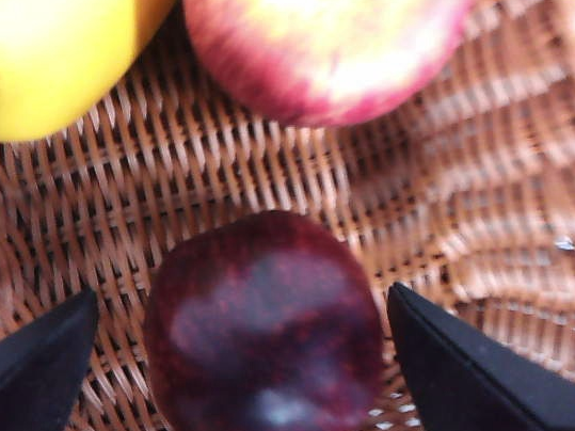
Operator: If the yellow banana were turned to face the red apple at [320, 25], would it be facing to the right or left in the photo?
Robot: right
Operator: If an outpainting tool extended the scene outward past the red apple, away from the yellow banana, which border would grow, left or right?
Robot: right
